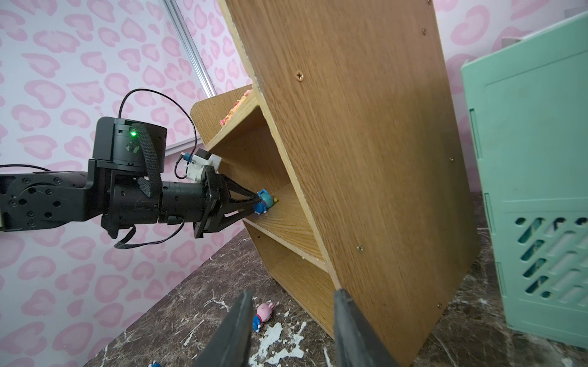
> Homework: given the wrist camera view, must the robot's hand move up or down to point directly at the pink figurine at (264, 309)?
down
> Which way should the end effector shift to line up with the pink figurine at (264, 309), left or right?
left
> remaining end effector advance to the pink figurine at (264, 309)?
18.4 centimetres
